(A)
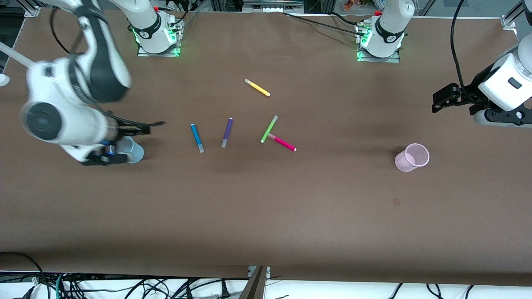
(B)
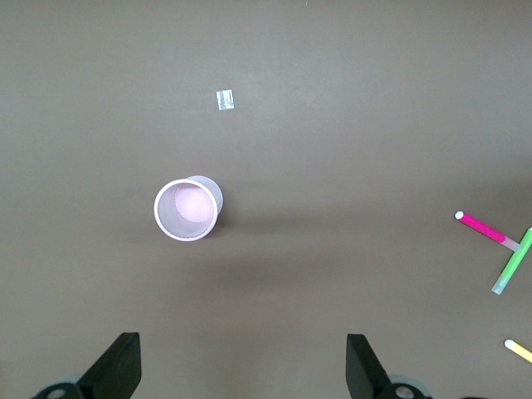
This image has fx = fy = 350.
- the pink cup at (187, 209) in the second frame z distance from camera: 58.7 cm
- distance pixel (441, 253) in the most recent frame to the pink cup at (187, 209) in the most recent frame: 44.8 cm
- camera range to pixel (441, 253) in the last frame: 61.1 cm
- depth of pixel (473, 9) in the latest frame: 54.9 cm
